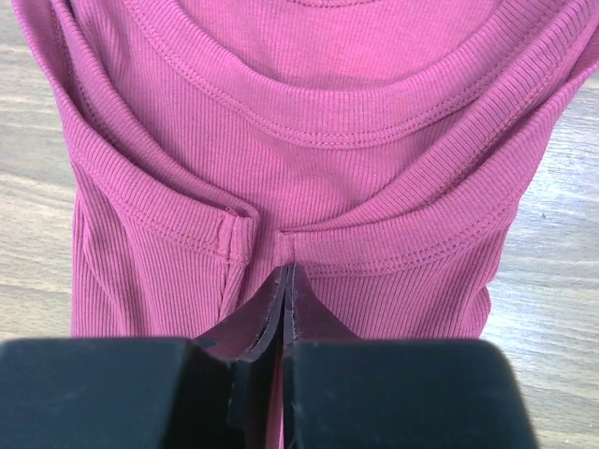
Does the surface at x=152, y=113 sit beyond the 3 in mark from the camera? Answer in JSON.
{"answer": true}
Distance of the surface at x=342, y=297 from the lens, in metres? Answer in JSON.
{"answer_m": 0.153}
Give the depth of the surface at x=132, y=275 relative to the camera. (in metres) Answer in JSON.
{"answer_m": 0.164}
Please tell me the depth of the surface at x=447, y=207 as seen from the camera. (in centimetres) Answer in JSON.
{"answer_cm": 13.9}
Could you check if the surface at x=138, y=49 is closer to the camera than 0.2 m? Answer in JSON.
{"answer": true}
